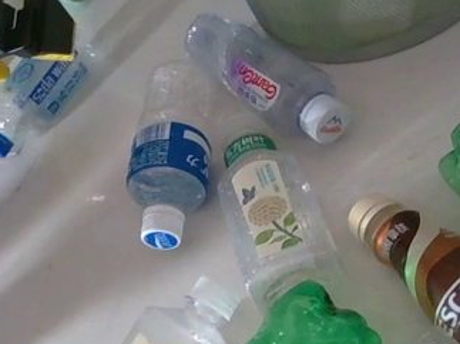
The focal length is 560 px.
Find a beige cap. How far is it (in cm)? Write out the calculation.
Location: (372, 209)
Edges: (353, 234), (388, 198)
Apparent span = √((388 − 353)² + (234 − 198)²) = 50 px
Physical span ≈ 3.0 cm
Distance = focal length × physical span / apparent span = 560 × 3.0 / 50 = 33.6 cm
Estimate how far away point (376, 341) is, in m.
0.296
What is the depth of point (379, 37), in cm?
42.7
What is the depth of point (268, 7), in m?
0.453
